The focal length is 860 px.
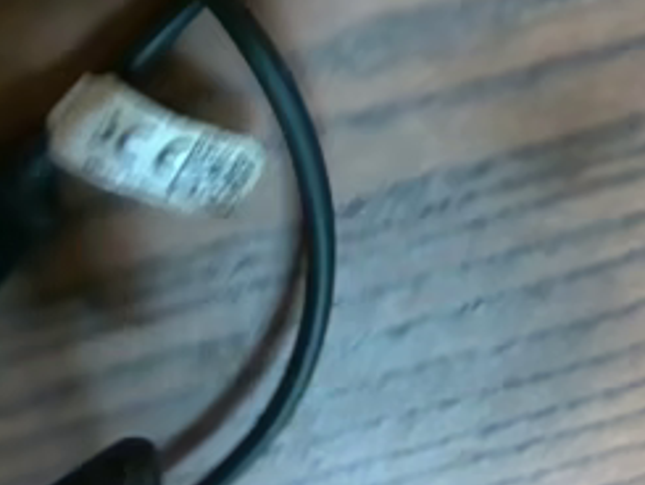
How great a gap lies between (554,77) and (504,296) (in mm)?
32

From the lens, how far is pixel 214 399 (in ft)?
0.396

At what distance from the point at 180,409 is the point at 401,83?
54mm

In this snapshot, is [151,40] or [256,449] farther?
[256,449]

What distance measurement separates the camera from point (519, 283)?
11.6 cm

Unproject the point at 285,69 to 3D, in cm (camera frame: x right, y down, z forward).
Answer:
(-0.4, -1.9, 9.7)

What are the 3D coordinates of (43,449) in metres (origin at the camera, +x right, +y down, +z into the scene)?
(-0.036, 0.027, 0.122)

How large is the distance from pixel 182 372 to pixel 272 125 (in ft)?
0.122

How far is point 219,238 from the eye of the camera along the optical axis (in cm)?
10.8

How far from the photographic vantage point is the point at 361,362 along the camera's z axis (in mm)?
120

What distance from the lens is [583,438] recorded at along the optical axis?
13.3 centimetres

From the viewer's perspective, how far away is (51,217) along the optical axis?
10.4cm

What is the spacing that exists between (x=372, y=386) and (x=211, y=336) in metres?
0.024

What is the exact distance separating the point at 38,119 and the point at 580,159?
64 mm

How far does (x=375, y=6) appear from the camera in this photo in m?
0.094

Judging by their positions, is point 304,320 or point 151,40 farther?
point 304,320

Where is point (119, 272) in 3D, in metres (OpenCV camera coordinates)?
(-0.024, 0.003, 0.109)

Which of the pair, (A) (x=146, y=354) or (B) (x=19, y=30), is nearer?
(B) (x=19, y=30)

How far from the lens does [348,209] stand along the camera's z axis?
4.23 inches

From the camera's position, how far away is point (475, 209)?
109 millimetres
